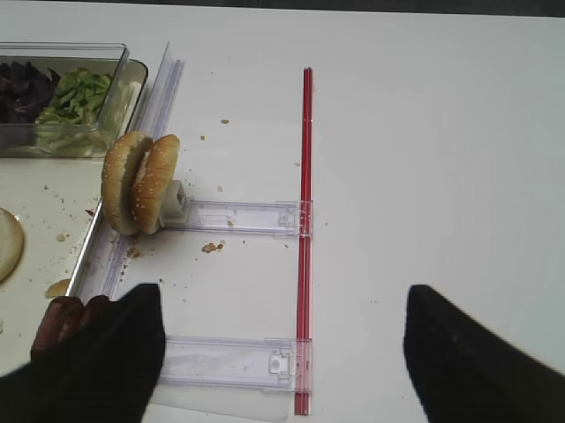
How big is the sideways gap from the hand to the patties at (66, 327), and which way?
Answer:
14.1 cm to the left
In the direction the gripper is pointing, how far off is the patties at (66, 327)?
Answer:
Approx. 13.4 cm
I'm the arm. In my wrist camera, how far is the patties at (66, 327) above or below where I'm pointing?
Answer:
10.8 cm down
